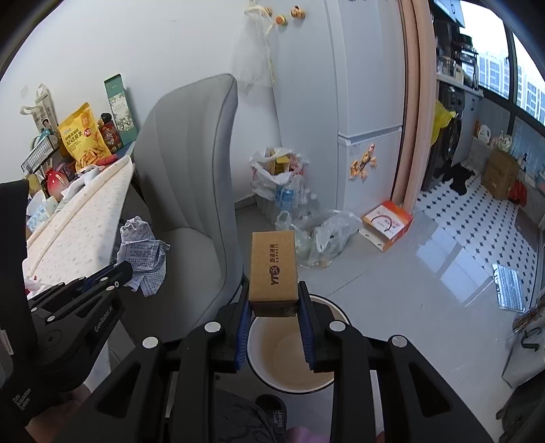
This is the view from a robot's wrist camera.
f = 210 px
Relative to the camera, is the surface at (281, 135) farther off than the surface at (217, 252)?
Answer:
yes
How much distance separates the camera from the surface at (238, 412)?
Answer:
0.23 m
the depth at the surface at (351, 153)?
Answer:
0.75 m
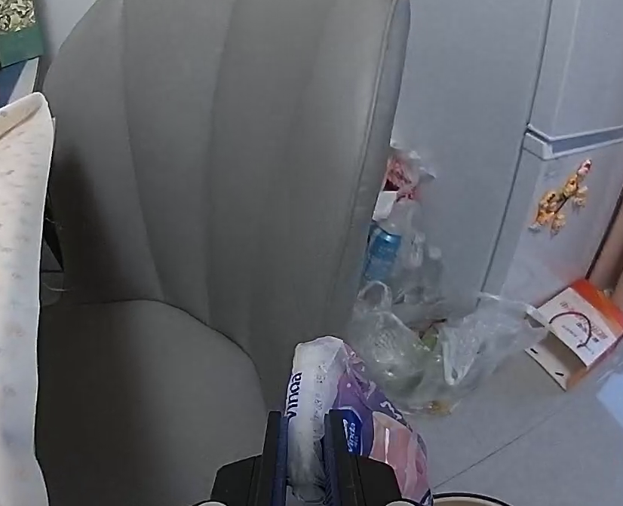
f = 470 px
Relative to the camera, is the surface at (170, 174) farther off than the surface at (614, 285)?
Answer:
no
How much distance separates the camera from the surface at (587, 21)?
Answer:
0.58 m
the depth at the surface at (375, 151)?
Answer:
0.30 m
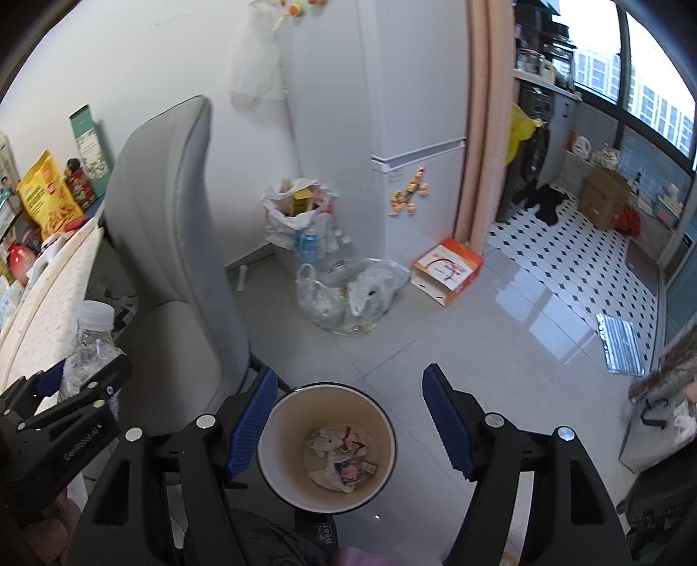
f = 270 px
Relative to the camera, is the surface at (291, 202) farther off than the surface at (338, 485)?
Answer:
yes
How much distance separates the camera from the surface at (353, 129)?
Answer:
0.68 m
the depth at the surface at (276, 480)?
Answer:
0.39 m
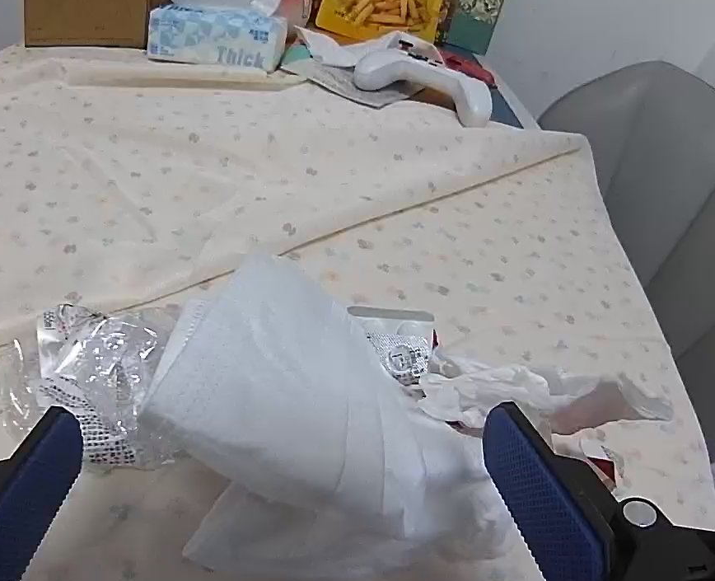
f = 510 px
Relative to the camera, is the surface at (142, 108) farther off than the surface at (283, 194)?
Answer:
yes
How much distance separates the camera from the surface at (284, 409)?
Answer:
0.11 m
the depth at the surface at (180, 72)?
Answer:
0.42 m
